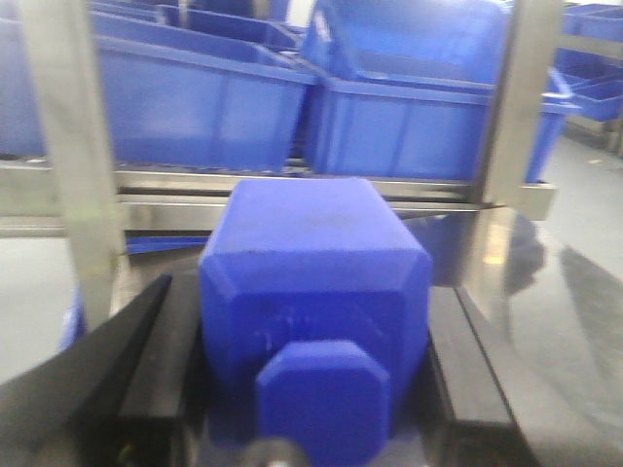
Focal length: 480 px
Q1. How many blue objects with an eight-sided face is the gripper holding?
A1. Just one

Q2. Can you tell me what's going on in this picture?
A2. A gripper with dark fingers holds a shiny blue faceted object over a reflective metal surface, with blue plastic bins on a metal rack behind it.

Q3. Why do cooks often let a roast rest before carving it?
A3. Resting helps the meat hold on to its juices when it is sliced.

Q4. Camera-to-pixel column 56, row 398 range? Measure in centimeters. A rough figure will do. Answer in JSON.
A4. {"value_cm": 7}

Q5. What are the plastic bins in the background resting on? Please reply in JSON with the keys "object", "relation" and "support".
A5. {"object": "plastic bins", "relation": "on", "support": "metal rack"}

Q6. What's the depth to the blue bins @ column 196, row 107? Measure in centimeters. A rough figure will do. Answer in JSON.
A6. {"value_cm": 70}

